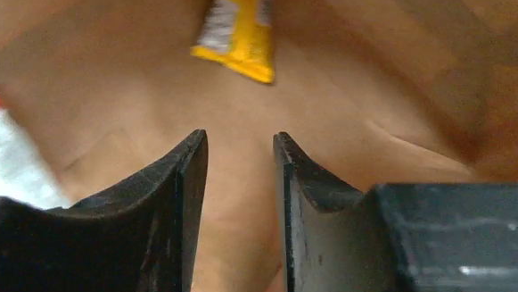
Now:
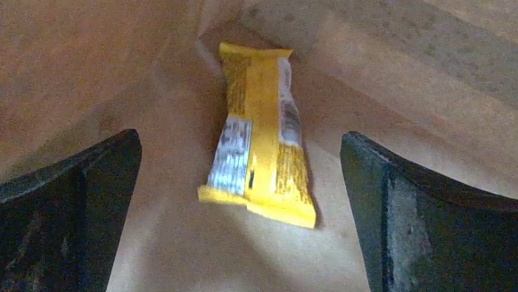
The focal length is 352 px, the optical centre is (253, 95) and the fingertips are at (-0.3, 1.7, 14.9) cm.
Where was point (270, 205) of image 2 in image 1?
[244, 65]
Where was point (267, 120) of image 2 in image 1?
[249, 3]
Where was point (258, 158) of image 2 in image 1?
[239, 30]
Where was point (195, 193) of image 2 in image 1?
[189, 49]
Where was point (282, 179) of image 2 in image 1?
[254, 49]
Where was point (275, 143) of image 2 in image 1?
[252, 22]
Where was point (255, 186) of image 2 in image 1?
[235, 51]
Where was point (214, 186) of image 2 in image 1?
[203, 46]
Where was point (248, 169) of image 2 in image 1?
[231, 38]
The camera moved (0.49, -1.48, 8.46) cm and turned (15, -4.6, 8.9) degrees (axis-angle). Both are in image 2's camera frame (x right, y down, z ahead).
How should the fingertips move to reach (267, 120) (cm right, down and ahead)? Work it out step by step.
Same point in image 1: (249, 3)
Lens distortion: small
Corrected for the turn = (249, 3) rotated by (-15, 4.6, -8.9) degrees = (270, 96)
Parallax in y = 96 - 120 = -24 px
Pixels from centre = 96 - 95 = 1 px
Depth = (focal length · move down - pixels from centre · move ahead) / parallax = (352 · (-1.48) - 1 · 8.46) / (-24) = (-520.96 - 8.46) / (-24) = -529.42 / (-24) = 22.1 cm
Right of the camera = (x - centre x) · depth / focal length = (267 - 253) · 22.1 / 352 = 0.9 cm
Down from the camera = (y - centre y) · depth / focal length = (120 - 95) · 22.1 / 352 = 1.6 cm
From the fingertips = (right, down, depth) - fingertips = (0.9, 1.6, 22.1) - (-0.3, 1.7, 14.9) = (1.2, -0.1, 7.2) cm
Would the fingertips close on that exact spot? no
